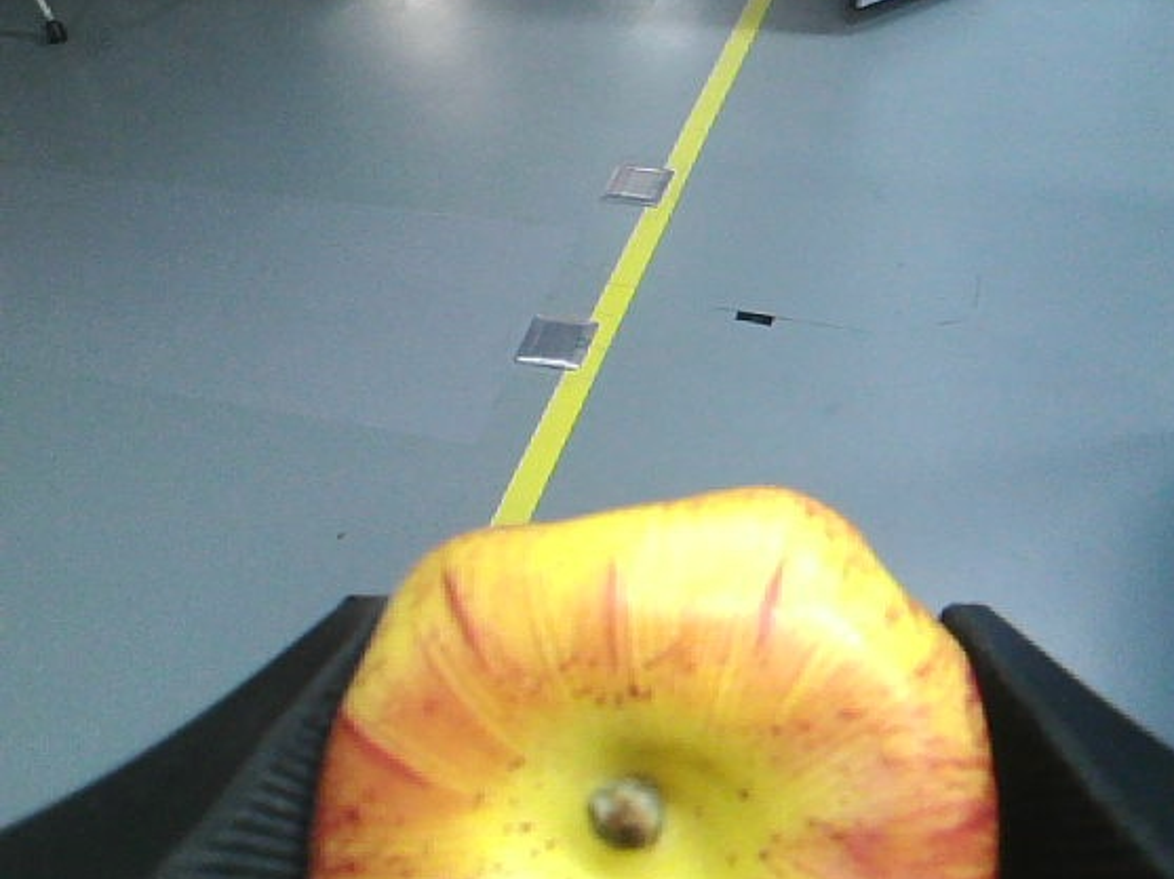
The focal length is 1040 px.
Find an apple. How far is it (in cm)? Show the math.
Location: (671, 728)
Edges: (336, 720), (983, 720)
Size in pixels = 983 − 336 = 647 px
Physical size ≈ 6.2 cm
Distance = focal length × physical size ÷ size in pixels = 1040 × 6.2 ÷ 647 = 10.0 cm
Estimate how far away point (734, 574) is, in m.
0.098
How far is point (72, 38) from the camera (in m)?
2.684
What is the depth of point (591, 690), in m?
0.096
